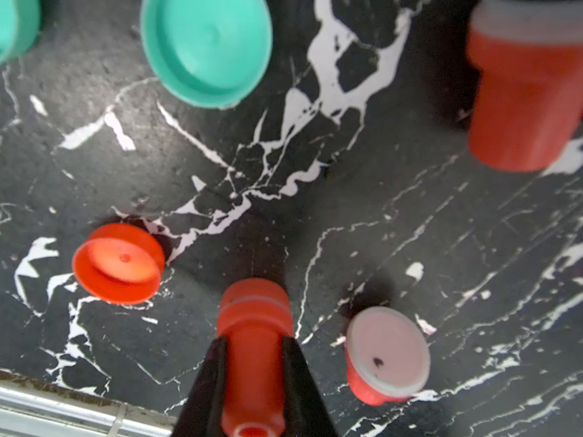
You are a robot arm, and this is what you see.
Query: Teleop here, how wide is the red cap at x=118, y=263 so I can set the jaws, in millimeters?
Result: Approximately 24 millimeters.
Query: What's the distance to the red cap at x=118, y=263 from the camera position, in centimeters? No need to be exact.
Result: Approximately 9 centimeters.
